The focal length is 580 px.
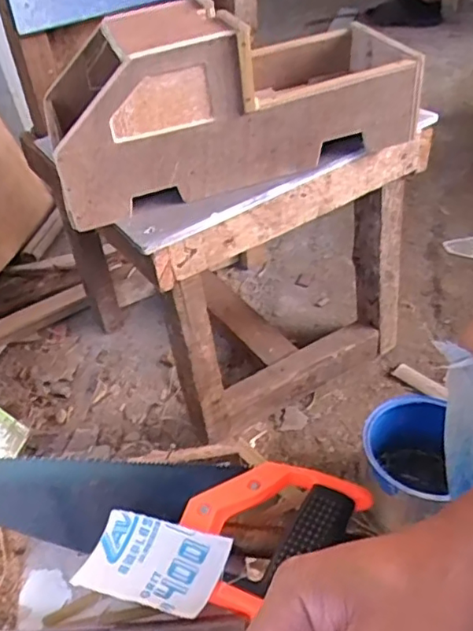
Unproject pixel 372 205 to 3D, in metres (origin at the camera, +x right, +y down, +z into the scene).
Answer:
(0.182, -0.147, 0.783)

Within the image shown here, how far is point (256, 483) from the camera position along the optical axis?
463 mm

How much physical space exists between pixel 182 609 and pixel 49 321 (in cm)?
76.4

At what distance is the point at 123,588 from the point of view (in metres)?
0.41

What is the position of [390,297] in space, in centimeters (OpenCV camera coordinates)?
(23.6, -2.9, 90.0)

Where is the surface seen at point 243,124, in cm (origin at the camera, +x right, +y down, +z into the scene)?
(0.7, -19.4, 58.7)

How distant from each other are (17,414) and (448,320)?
73.4 centimetres

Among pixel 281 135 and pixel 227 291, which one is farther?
pixel 227 291

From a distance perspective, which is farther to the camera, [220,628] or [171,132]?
[171,132]

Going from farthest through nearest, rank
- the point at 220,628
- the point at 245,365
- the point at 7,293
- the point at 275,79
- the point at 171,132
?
the point at 7,293 > the point at 245,365 > the point at 275,79 > the point at 171,132 > the point at 220,628

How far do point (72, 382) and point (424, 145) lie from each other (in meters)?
0.65

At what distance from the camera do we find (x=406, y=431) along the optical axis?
814 mm

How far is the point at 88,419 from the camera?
0.91 meters

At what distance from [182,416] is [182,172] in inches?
16.87

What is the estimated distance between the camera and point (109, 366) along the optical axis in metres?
0.99

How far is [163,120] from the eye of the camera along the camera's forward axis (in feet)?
1.84

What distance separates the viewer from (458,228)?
1.18m

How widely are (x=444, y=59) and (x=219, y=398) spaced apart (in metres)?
1.36

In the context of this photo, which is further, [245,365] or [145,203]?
[245,365]

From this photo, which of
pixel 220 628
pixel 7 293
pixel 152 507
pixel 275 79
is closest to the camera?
pixel 220 628

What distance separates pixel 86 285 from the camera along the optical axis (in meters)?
1.00

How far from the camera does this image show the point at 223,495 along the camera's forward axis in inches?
17.94

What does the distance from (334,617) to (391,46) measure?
582 millimetres
